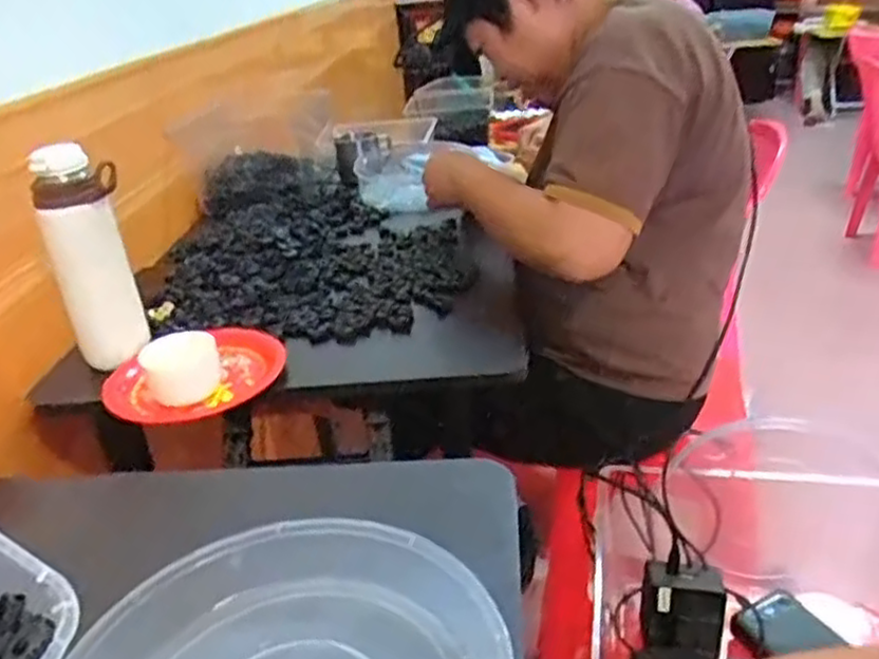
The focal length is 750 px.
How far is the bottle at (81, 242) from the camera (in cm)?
74.3
